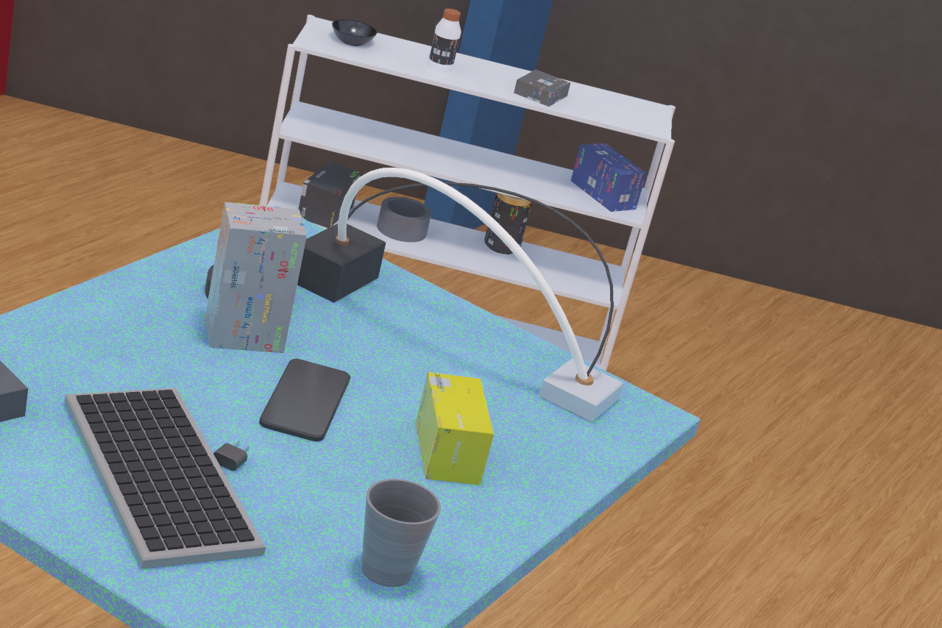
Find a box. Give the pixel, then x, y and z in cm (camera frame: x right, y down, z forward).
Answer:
(255, 277), at (-26.0, -4.4, 207.9)

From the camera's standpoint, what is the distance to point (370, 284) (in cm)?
235.3

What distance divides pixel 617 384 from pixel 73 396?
2.246ft

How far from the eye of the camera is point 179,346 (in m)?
2.102

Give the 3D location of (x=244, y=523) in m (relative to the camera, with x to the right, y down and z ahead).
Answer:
(-0.234, 0.217, 1.792)

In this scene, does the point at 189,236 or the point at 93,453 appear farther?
the point at 189,236

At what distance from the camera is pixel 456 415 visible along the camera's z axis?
1964 mm

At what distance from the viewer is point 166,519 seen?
1.768m

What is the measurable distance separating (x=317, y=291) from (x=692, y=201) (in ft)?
8.450

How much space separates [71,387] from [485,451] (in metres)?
0.478

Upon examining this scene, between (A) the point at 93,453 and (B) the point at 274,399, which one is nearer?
(A) the point at 93,453

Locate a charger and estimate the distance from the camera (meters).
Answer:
(231,456), 1.894 meters

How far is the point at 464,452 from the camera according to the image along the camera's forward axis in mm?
1956

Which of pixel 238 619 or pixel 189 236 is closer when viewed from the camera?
pixel 238 619

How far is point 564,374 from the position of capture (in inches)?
86.35

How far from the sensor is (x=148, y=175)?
456.1 cm

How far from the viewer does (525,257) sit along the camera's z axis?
210.0 cm

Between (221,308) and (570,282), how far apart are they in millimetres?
1336

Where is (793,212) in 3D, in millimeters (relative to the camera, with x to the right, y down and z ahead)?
(877, -275, 4701)
